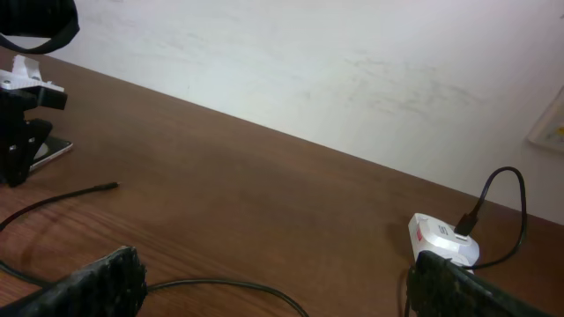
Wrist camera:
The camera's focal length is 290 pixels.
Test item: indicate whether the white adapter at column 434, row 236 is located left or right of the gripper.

Looks like right.

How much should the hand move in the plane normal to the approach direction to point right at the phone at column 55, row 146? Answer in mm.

The sideways and vertical offset from the gripper's axis to the phone at column 55, row 146 is 315 mm left and 79 mm down.

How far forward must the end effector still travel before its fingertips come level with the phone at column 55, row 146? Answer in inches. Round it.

Something like 12 in.

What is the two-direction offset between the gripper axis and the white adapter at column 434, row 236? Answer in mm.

Move the gripper 181 mm right and 153 mm down.

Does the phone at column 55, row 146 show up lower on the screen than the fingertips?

No.

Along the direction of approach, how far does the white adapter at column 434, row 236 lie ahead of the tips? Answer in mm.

About 197 mm.

